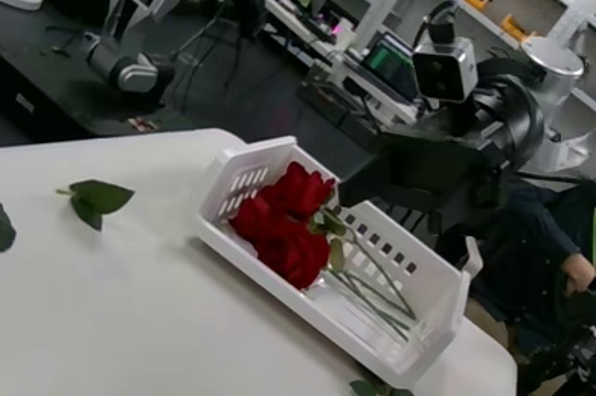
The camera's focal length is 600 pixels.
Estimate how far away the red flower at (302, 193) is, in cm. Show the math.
True size ≈ 7.7 cm
Endpoints: (276, 181), (323, 203)
Size in the image = √((323 − 276)² + (203 − 181)²) = 52 px
Depth = focal length × true size ÷ size in the image = 600 × 7.7 ÷ 52 = 88.8 cm
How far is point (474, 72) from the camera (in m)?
0.46
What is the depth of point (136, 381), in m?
0.53
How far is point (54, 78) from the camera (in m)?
2.26
